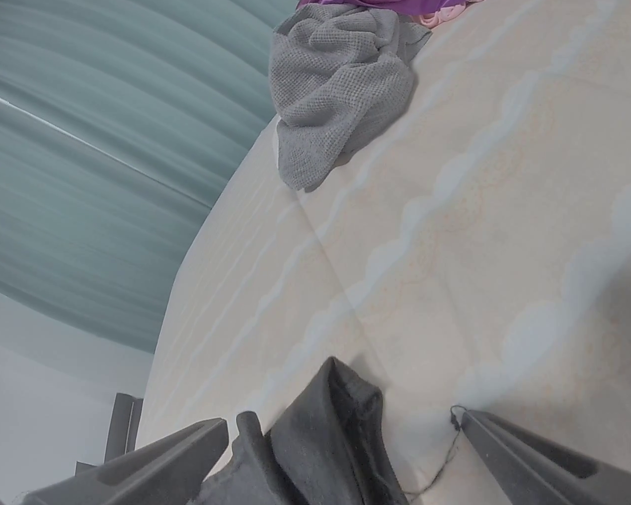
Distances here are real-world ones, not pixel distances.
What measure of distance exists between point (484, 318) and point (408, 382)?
0.038 meters

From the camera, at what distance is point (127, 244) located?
4.941 ft

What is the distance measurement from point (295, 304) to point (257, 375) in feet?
0.210

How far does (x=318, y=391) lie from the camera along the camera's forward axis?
0.331 ft

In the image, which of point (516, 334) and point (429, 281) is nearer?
point (516, 334)

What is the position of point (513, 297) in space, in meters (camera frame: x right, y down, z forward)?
(0.067, 0.013, 0.071)

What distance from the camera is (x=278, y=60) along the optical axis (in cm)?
21.5

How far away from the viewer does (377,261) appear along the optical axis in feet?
0.439

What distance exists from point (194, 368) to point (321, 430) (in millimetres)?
308

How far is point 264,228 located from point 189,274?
0.588 meters

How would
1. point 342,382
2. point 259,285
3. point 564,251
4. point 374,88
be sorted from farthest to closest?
point 259,285 > point 374,88 > point 342,382 > point 564,251

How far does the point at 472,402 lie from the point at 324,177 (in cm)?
21.6

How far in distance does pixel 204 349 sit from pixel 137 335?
224.1 cm

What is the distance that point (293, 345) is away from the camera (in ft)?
0.526

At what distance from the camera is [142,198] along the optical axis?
137.5 cm

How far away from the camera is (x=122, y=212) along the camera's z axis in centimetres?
139.0

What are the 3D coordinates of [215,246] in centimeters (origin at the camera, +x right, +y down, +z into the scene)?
(-23.0, -1.8, 58.2)

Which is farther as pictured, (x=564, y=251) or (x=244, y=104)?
(x=244, y=104)

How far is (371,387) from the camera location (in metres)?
0.095

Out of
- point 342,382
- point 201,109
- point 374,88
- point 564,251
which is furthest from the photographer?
point 201,109

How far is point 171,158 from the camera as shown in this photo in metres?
1.296

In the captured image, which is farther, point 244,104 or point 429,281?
point 244,104

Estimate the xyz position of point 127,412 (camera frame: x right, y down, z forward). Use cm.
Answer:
(-159.0, 123.3, 160.2)
